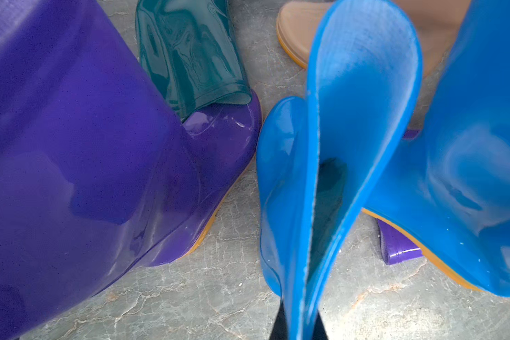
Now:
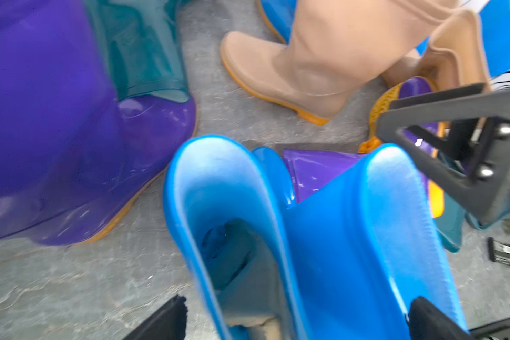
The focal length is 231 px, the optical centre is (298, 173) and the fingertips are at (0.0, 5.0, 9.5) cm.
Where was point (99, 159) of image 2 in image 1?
[181, 179]
